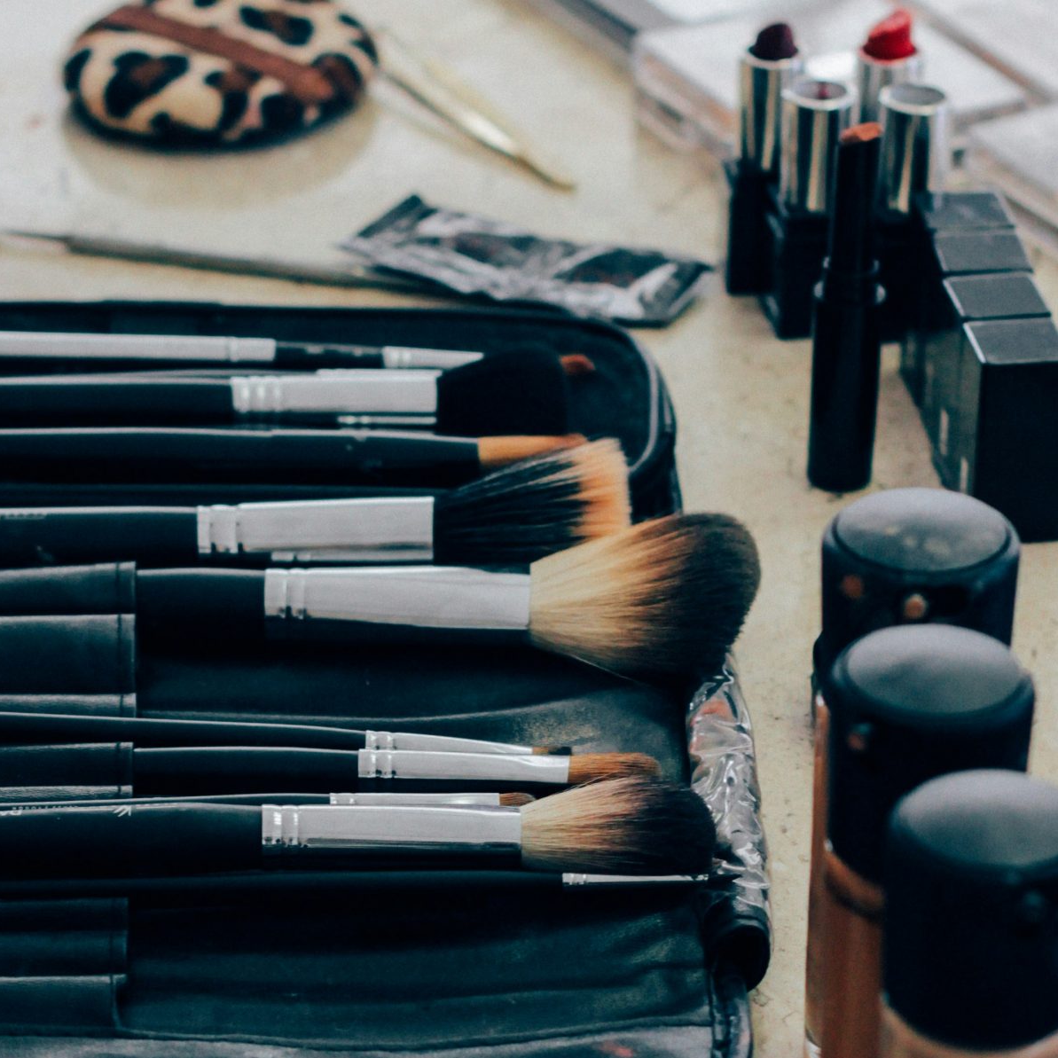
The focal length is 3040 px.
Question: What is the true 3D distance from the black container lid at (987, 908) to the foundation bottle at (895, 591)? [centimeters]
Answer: 9 cm.

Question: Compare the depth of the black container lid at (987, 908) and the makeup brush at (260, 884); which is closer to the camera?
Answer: The black container lid.

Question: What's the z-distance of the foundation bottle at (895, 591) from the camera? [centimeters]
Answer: 53 cm.

